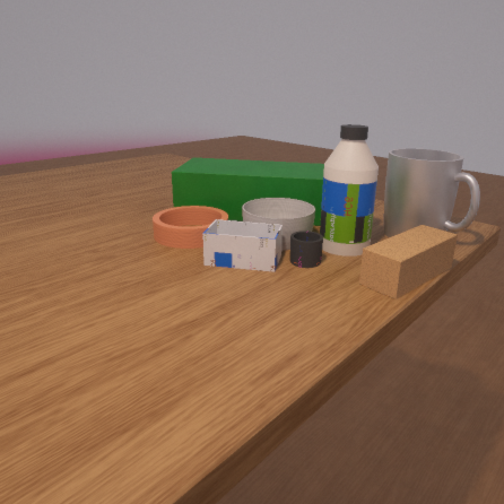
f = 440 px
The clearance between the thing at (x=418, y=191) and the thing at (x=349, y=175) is 0.04 m.
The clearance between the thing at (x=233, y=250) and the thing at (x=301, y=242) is 0.01 m.
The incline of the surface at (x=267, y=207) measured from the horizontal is 86 deg.
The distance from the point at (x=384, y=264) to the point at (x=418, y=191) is 0.15 m.
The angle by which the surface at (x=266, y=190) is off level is 90 deg.
